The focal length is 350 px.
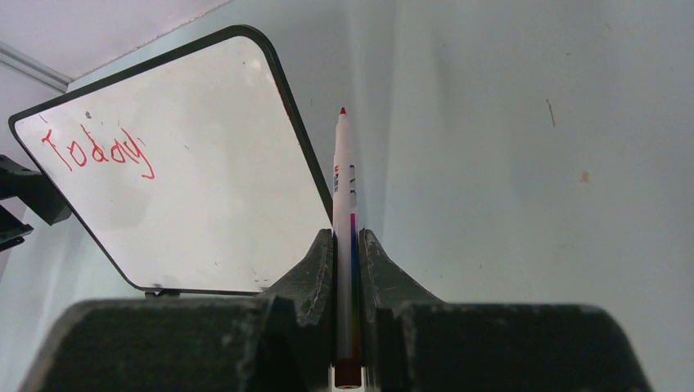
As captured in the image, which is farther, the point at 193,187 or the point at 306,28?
the point at 306,28

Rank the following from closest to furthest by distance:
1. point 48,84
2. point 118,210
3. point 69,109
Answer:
point 69,109, point 118,210, point 48,84

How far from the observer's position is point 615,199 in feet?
0.783

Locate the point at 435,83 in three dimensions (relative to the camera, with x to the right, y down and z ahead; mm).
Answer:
(81, -108, 332)

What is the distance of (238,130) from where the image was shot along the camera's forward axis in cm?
23.8

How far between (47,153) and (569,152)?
0.412m

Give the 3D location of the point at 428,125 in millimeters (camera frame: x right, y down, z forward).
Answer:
(72, -65, 322)

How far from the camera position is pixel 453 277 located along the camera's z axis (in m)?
0.271

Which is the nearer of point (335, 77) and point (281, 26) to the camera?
point (335, 77)

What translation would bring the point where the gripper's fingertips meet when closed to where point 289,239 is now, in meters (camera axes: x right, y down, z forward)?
(-0.047, 0.016, 0.128)

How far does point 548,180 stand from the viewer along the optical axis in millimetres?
262

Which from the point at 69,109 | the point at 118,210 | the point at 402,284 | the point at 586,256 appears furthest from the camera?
the point at 118,210

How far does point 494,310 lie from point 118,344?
0.036 m

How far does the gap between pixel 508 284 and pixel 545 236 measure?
0.144 feet

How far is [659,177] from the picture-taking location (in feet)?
0.757

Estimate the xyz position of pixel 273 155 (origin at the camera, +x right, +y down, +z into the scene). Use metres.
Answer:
(-0.053, -0.029, 0.243)

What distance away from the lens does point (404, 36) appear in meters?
0.368

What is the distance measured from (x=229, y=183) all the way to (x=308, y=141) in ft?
0.236

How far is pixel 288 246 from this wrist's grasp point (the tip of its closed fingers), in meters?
0.142

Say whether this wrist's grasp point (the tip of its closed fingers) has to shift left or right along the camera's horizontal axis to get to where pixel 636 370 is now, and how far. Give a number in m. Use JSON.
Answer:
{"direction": "right", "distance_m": 0.026}

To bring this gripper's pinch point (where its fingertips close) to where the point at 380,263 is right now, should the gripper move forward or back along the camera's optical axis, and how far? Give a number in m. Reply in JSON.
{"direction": "back", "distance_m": 0.047}

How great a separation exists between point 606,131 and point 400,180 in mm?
159

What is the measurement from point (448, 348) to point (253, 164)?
0.234 metres

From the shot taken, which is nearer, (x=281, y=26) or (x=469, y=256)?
(x=469, y=256)

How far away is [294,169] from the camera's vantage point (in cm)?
24.5

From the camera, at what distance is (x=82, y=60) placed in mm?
699

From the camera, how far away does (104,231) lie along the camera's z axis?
318 millimetres
